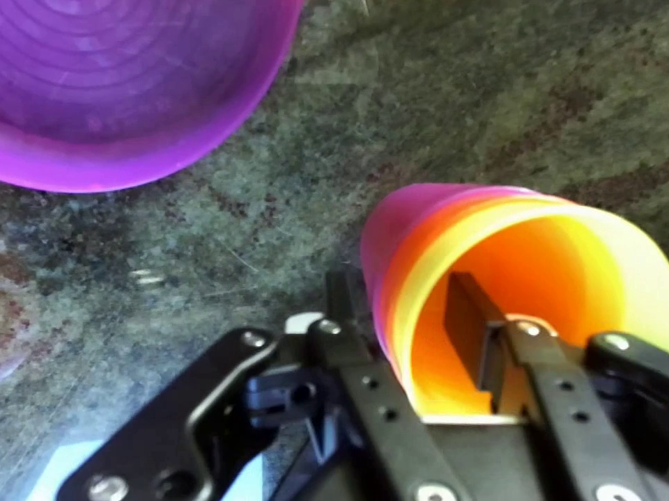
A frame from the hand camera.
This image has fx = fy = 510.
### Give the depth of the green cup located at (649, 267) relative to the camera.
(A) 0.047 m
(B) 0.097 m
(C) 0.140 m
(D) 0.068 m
C

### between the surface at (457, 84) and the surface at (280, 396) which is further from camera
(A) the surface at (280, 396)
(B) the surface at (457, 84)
B

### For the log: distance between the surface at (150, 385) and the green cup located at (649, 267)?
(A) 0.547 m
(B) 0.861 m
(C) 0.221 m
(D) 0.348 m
C

